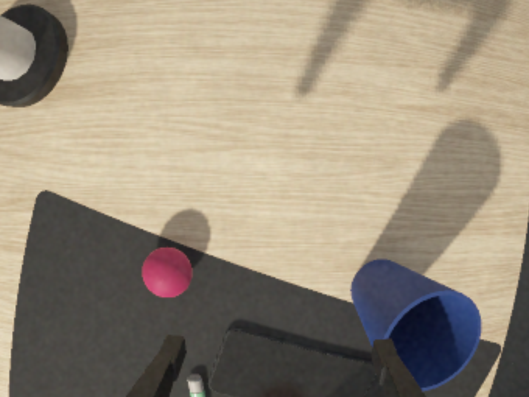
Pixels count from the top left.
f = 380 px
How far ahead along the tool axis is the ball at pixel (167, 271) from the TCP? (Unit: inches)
4 inches
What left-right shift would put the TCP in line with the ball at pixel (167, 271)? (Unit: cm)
8 centimeters to the left
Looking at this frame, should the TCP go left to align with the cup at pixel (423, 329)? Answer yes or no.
No
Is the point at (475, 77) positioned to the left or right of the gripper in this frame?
Right
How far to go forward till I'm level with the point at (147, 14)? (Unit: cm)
16 centimeters
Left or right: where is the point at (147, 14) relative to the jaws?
Left
